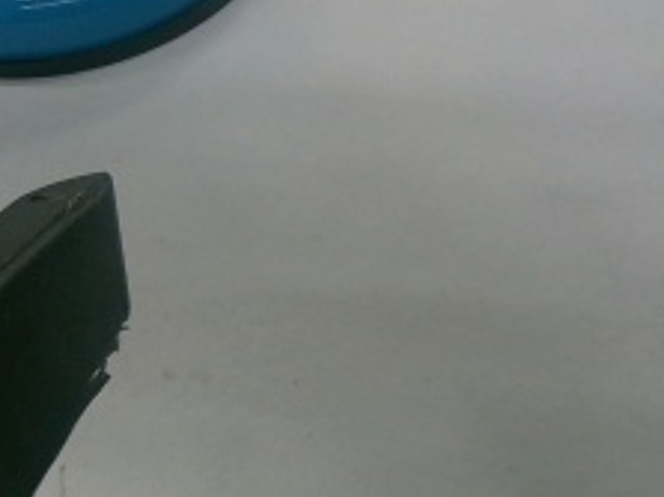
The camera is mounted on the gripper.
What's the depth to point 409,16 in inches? 7.5in
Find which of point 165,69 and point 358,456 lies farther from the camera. point 165,69
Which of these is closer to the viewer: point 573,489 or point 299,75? point 573,489
